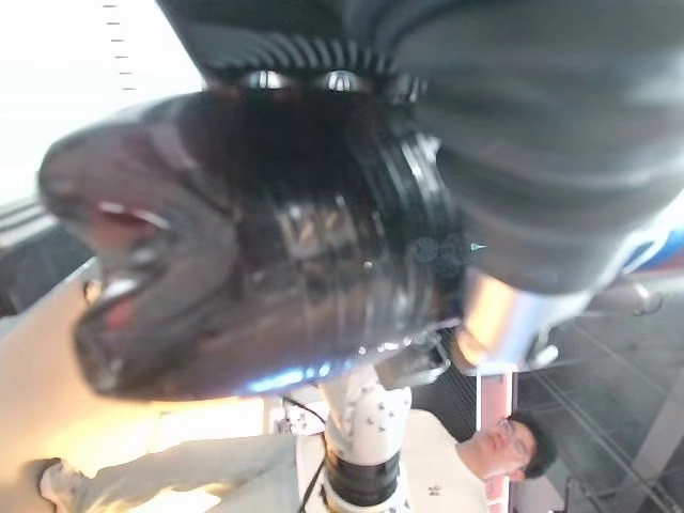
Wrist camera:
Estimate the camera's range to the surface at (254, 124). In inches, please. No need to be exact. 3 in.
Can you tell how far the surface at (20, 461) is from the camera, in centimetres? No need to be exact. Depth: 99 cm.
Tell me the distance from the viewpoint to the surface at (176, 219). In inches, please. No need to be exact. The surface at (176, 219) sits about 3 in away.
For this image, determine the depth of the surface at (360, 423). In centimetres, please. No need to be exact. It's about 24 cm away.
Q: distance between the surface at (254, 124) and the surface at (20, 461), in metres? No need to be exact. About 1.45 m, straight-line.
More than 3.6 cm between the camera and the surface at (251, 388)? Yes
